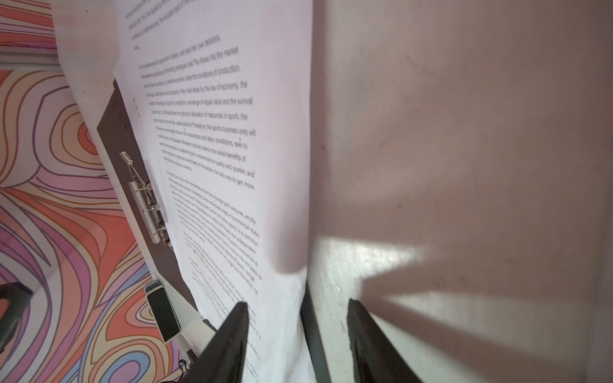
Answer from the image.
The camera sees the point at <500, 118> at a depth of 49 millimetres.
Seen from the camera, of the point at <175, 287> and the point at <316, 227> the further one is the point at <175, 287>.
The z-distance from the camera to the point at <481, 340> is 68 millimetres.
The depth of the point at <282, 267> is 119 millimetres.
